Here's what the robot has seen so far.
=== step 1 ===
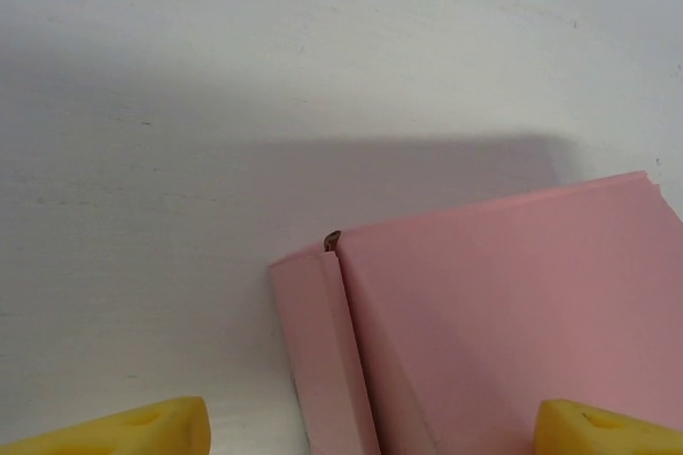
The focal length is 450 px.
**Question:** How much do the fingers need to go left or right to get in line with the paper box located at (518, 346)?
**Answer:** Approximately 34 millimeters to the right.

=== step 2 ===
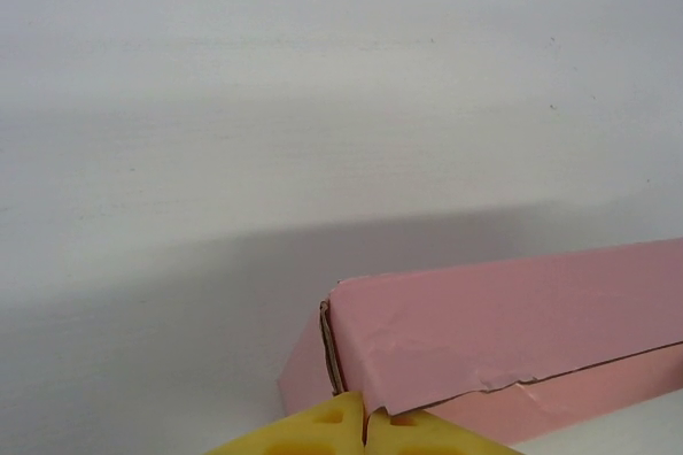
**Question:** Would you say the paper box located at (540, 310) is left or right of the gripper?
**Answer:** Right, I think.

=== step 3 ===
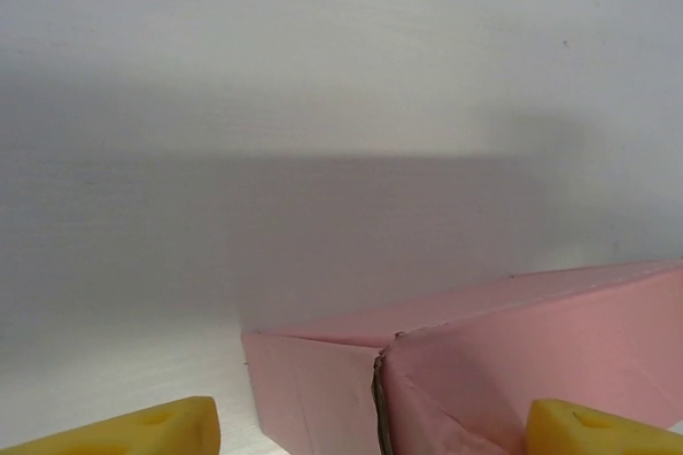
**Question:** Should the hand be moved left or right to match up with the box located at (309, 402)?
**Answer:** Easy: left.

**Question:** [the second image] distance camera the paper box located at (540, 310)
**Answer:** Looks like 113 millimeters.

